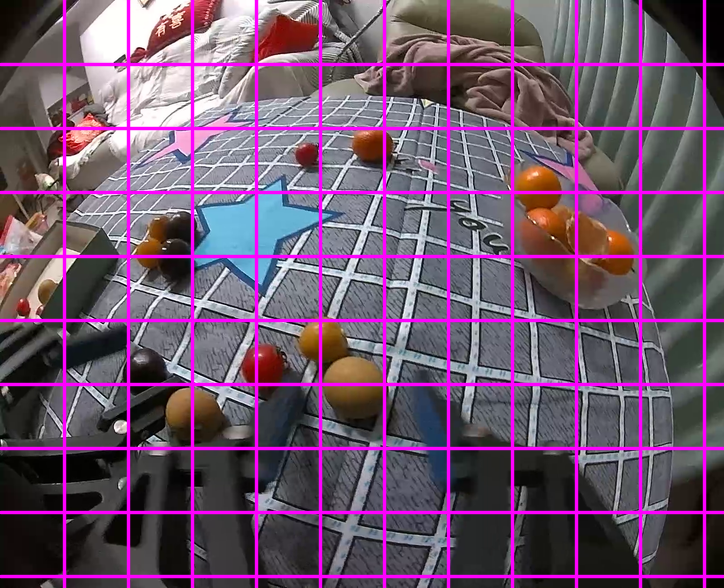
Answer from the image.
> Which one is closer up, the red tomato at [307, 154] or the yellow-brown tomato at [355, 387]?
The yellow-brown tomato is nearer the lens.
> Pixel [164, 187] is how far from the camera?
It's roughly 9.7 in from the lens.
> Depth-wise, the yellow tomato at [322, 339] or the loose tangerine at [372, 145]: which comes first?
The yellow tomato, it seems.
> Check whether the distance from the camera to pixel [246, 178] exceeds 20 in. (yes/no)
no
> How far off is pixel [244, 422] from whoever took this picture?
Roughly 4.6 in.
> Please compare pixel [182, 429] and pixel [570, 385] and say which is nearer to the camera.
Pixel [182, 429] sits closer.
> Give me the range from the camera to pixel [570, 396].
The depth is 4.6 in.
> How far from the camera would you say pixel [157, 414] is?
3.8 in, roughly.
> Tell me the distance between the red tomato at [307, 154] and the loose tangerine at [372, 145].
The distance is about 2.4 in.
